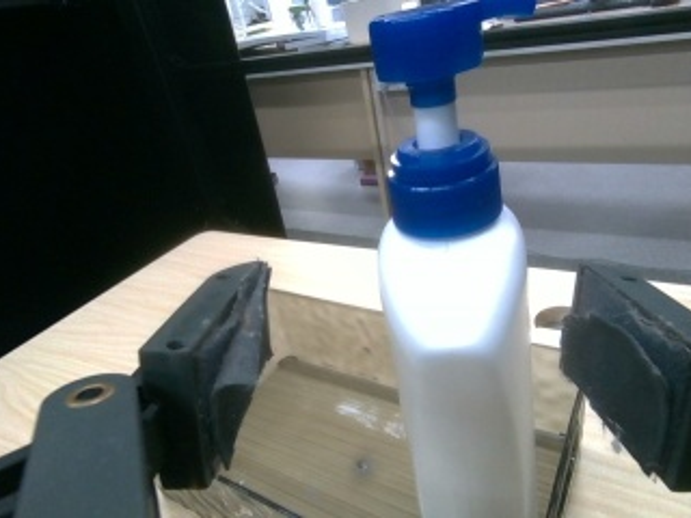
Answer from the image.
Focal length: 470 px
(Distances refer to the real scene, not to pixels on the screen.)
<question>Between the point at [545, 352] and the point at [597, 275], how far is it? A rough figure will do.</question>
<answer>Just about 21 cm.</answer>
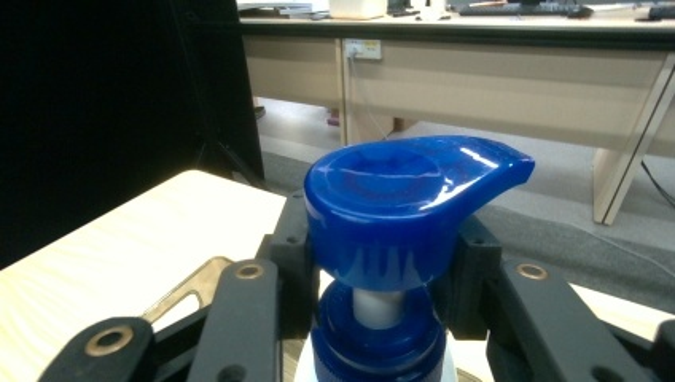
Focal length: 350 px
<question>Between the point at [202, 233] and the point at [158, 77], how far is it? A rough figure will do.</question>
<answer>Just about 112 cm.</answer>
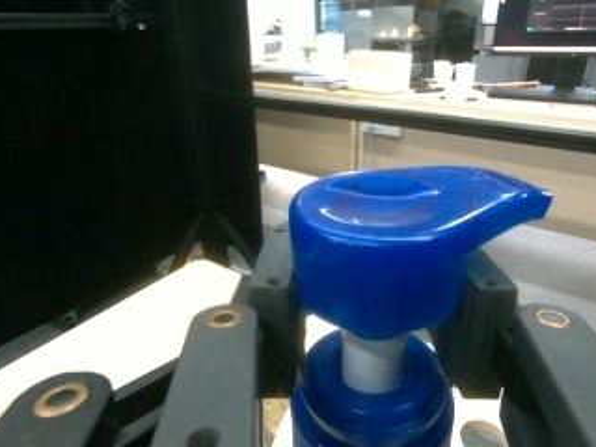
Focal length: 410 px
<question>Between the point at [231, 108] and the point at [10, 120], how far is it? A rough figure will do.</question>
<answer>Just about 65 cm.</answer>
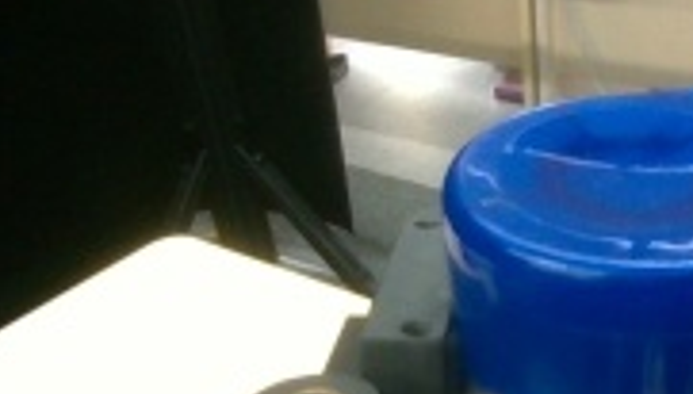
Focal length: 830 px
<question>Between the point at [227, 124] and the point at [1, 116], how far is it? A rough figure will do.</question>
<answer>Just about 37 cm.</answer>
